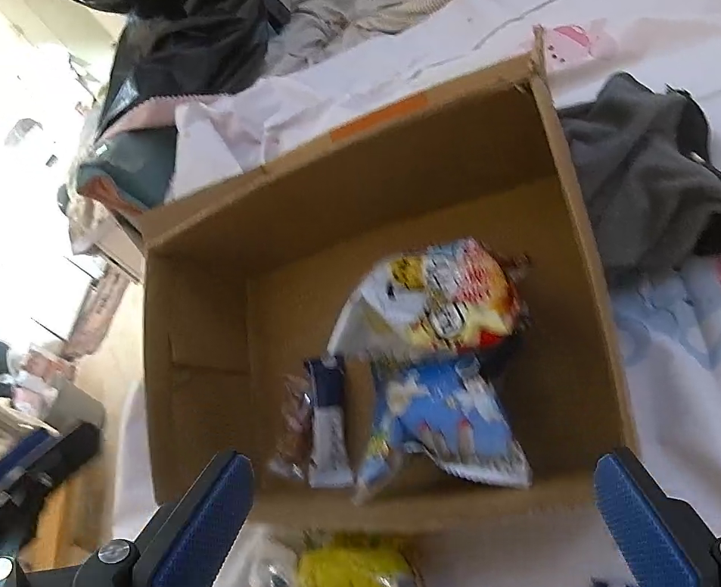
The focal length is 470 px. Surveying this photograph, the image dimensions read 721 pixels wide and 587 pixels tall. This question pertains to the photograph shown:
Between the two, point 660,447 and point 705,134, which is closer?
point 660,447

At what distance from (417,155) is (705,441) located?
0.710 ft

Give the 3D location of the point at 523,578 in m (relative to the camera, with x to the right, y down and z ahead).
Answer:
(0.082, 0.149, 0.201)

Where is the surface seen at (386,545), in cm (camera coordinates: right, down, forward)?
(1.0, 13.2, 22.0)

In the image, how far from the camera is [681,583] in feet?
0.175

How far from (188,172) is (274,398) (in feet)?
1.283

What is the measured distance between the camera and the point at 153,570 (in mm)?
67

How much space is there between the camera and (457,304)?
0.229 meters

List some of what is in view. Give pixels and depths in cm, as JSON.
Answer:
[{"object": "grey garment", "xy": [655, 178], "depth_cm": 23.1}, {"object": "blue snack bag", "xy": [442, 420], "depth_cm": 21.5}, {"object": "open cardboard box", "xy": [200, 307], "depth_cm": 34.7}]

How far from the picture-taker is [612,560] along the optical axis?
180mm

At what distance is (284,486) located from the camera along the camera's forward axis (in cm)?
31.5

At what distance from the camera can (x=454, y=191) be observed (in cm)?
28.2

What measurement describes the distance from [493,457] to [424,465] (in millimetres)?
39

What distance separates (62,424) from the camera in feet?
4.659

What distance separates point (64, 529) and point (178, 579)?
1588 mm

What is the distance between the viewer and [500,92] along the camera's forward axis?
7.55 inches

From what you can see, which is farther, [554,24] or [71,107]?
[71,107]

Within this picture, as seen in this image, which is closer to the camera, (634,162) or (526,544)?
(526,544)
